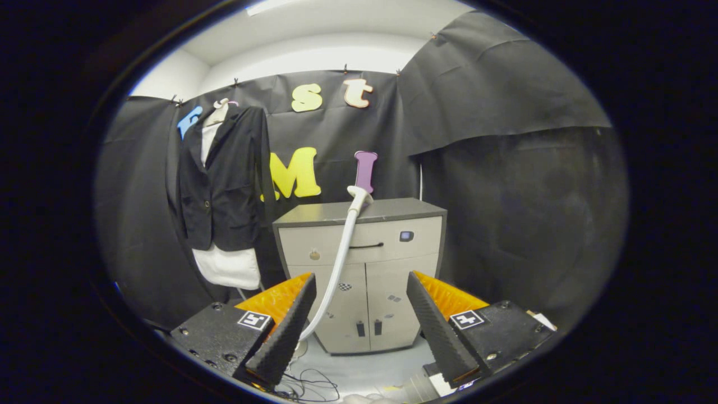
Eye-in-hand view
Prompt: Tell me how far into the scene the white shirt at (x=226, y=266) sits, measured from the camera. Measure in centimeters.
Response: Roughly 48.6 cm from the viewpoint.

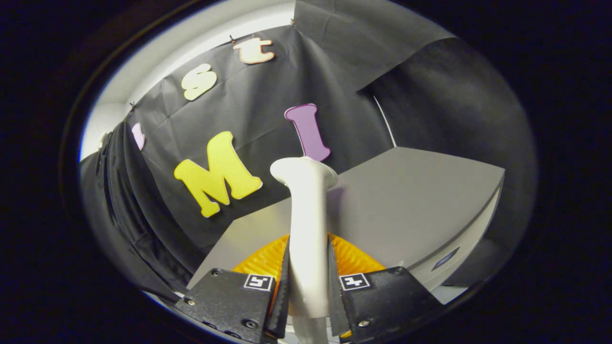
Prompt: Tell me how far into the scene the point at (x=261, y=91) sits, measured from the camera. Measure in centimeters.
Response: Roughly 54.7 cm from the viewpoint.

